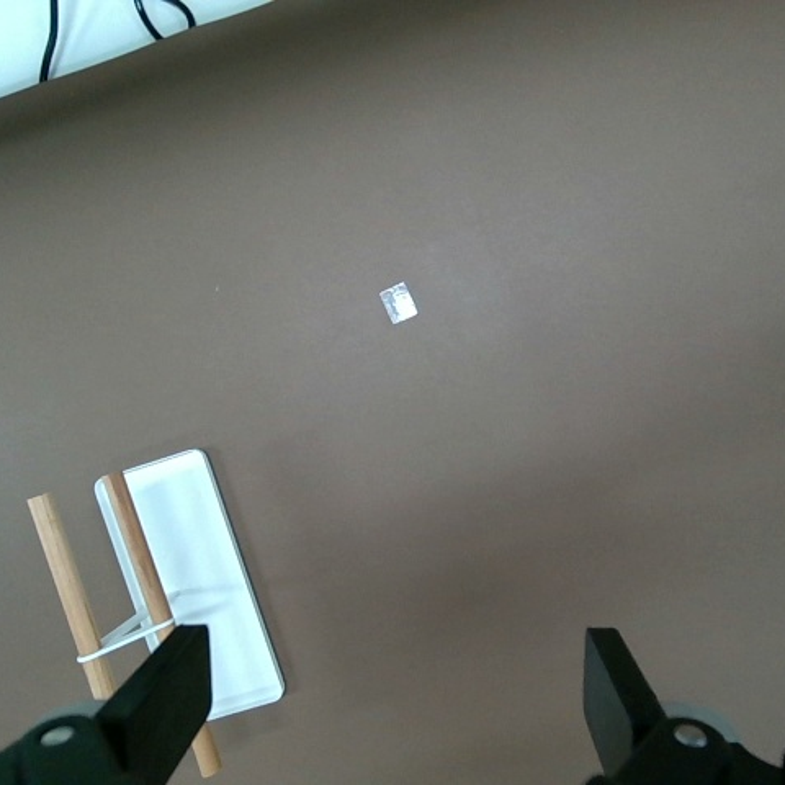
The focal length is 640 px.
Input: Compute the x-y correction (gripper frame, no approach) needed to point the gripper at the small white scrap.
[A] 29 millimeters to the right, 116 millimeters down [B] 29 millimeters to the left, 116 millimeters down [C] 29 millimeters to the right, 116 millimeters up [D] 29 millimeters to the left, 116 millimeters up
Output: D
Input: Determine if the end effector, advanced 900 millimeters along its pointing direction, would still be short of the small white scrap.
[A] Yes [B] No
Output: B
